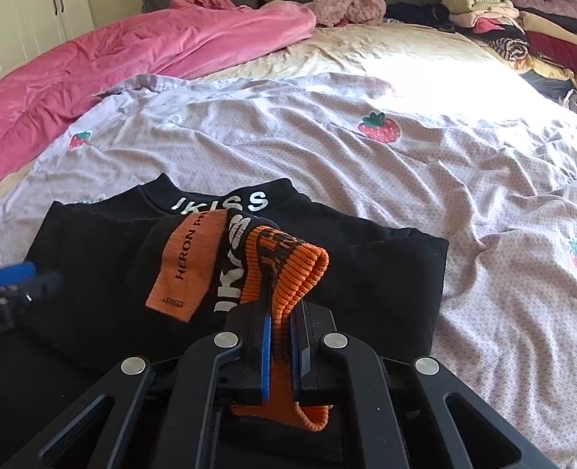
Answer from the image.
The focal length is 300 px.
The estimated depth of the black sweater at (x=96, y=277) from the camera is 0.205 metres.
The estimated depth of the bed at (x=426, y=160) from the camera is 0.303 metres.
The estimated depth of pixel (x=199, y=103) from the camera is 0.433 metres.
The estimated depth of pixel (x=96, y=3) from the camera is 1.608 metres.
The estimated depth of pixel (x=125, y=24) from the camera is 0.754 metres.
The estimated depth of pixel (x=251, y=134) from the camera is 0.373 metres.
